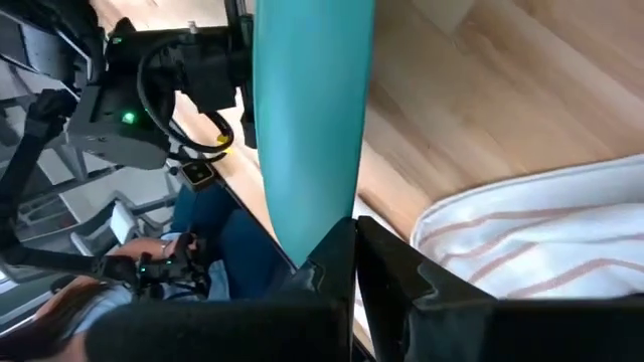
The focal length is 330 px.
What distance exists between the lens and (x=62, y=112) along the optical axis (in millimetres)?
787

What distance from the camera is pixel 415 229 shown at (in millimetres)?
332

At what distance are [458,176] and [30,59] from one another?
38.0 centimetres

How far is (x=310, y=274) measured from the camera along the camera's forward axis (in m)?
0.067

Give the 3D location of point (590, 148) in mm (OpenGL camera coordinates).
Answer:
(186, 22, -222)

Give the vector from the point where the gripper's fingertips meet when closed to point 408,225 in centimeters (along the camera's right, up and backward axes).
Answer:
(8.3, -3.0, -24.2)

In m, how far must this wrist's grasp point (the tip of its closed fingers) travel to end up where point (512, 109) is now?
0.202

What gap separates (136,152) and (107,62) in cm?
7.6

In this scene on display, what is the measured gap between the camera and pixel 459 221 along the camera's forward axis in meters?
0.302

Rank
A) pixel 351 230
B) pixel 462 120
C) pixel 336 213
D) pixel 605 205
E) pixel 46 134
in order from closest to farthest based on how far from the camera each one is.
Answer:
1. pixel 351 230
2. pixel 336 213
3. pixel 605 205
4. pixel 462 120
5. pixel 46 134

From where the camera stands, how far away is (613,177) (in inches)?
8.40

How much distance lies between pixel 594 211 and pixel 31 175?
1.058m

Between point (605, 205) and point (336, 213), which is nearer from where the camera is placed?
point (336, 213)

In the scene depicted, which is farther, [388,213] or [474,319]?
[388,213]

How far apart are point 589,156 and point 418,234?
0.158 metres

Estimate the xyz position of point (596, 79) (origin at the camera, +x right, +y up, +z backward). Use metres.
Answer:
(0.176, 0.064, -0.206)

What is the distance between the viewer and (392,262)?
0.072m

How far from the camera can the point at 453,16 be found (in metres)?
0.243

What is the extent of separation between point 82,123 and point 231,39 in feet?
0.447

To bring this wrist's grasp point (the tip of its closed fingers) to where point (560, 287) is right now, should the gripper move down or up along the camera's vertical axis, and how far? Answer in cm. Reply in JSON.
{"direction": "down", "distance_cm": 6.6}

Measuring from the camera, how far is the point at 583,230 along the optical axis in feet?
0.725

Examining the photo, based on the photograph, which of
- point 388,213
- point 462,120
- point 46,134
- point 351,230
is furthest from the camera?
point 46,134

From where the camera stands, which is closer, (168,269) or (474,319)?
(474,319)

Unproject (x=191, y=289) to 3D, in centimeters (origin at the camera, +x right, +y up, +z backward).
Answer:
(-32.6, -27.5, -82.0)

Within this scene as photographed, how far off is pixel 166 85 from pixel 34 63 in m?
0.111

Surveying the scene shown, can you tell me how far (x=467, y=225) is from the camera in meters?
0.296

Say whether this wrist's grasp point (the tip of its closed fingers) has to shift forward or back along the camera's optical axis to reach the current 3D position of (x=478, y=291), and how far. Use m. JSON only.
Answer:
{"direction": "back", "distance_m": 0.049}
